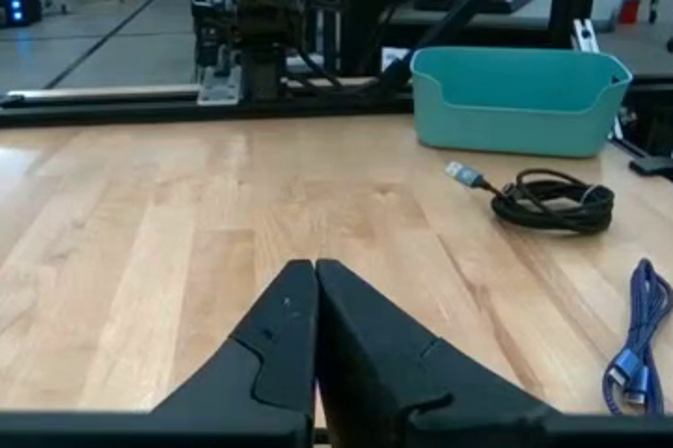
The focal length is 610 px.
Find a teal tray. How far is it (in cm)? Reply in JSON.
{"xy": [483, 114], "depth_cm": 58.9}
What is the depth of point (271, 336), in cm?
7.5
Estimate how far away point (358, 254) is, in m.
0.441
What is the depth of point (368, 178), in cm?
56.9
